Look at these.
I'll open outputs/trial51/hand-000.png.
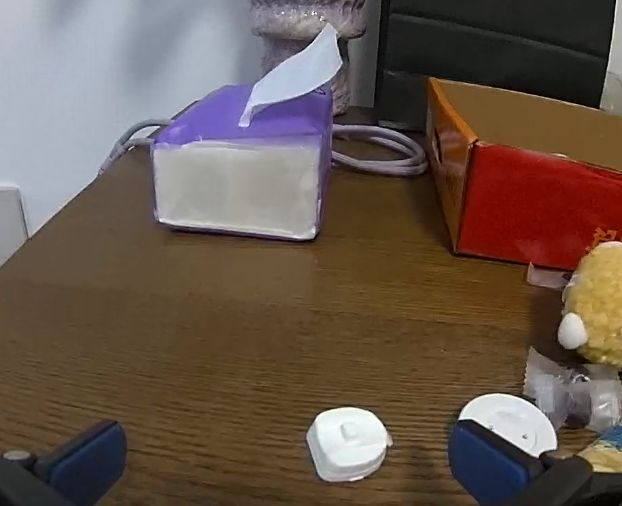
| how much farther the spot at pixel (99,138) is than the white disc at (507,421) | 544 millimeters |
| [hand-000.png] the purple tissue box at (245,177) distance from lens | 288 millimeters |
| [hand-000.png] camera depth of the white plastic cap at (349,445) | 166 millimeters |
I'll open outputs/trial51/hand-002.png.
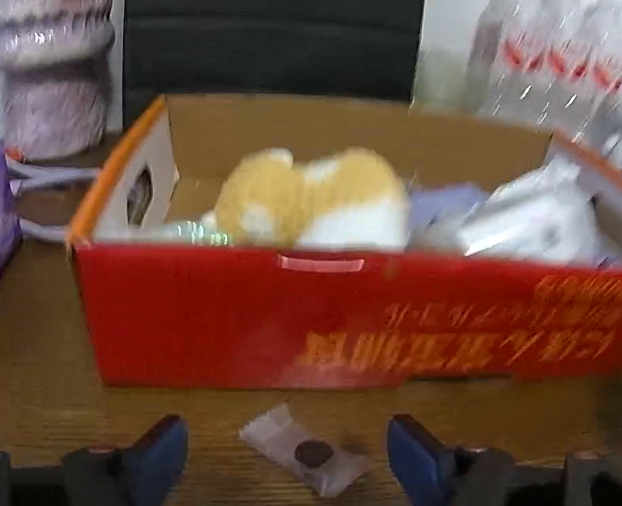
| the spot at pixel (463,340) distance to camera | 206 millimeters |
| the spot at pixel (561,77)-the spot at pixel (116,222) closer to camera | the spot at pixel (116,222) |
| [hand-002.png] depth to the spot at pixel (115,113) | 500 millimeters |
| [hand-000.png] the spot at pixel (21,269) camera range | 271 millimeters |
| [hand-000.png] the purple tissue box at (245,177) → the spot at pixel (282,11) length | 297 millimeters |
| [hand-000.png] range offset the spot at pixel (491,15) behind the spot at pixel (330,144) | 156 millimeters |
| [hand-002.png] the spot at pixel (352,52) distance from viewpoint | 417 millimeters |
